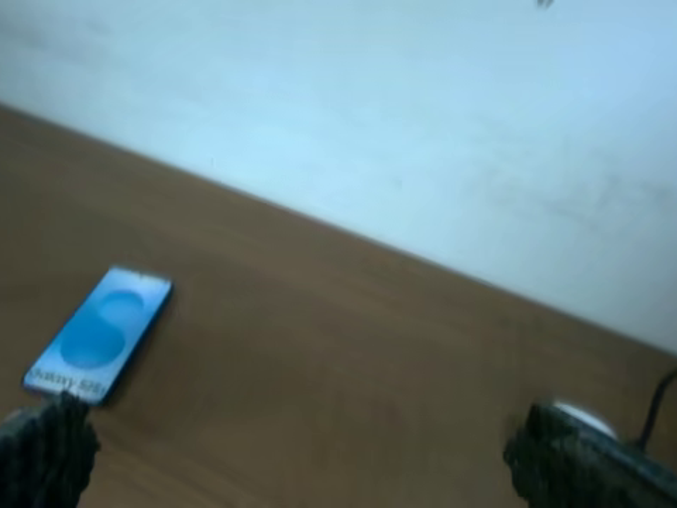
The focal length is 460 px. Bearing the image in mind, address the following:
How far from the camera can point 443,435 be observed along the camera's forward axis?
1.441 feet

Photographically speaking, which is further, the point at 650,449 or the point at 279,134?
the point at 279,134

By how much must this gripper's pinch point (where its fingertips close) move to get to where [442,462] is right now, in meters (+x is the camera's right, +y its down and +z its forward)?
(0.099, 0.153, 0.324)

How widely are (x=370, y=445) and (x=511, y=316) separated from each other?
277 mm

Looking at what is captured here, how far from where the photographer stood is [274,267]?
56.2 centimetres

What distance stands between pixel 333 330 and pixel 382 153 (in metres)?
0.230

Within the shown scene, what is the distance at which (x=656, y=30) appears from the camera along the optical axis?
430 mm

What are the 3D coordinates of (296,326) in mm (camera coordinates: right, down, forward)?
(-46, 79, 499)

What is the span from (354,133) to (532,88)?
20.2 cm

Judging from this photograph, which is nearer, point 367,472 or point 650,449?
point 367,472

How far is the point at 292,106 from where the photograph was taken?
578 mm

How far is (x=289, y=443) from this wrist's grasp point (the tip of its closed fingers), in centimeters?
33.0

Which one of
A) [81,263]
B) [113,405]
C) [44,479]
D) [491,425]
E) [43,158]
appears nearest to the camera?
[44,479]

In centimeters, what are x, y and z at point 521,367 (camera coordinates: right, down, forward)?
(20.5, 12.8, 53.1)

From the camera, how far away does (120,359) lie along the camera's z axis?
16.23 inches

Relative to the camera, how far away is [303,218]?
0.653 metres

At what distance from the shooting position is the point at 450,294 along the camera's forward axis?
600 millimetres

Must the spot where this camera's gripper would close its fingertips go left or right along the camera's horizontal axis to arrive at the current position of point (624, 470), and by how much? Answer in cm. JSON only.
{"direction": "right", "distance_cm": 4.7}

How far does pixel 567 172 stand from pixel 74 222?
584mm

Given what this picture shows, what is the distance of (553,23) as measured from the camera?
44.8cm

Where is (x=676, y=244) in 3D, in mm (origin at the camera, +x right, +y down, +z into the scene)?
(378, -10, 536)

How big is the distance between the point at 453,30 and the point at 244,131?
0.954 feet

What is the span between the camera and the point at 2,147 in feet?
2.052

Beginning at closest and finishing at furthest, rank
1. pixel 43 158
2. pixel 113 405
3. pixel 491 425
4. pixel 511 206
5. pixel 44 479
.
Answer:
pixel 44 479 < pixel 113 405 < pixel 491 425 < pixel 511 206 < pixel 43 158

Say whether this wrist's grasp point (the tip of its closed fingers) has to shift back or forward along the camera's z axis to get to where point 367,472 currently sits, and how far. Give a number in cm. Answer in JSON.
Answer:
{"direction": "forward", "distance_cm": 30.0}

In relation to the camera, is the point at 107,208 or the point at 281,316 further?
the point at 107,208

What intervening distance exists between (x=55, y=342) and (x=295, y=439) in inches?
9.47
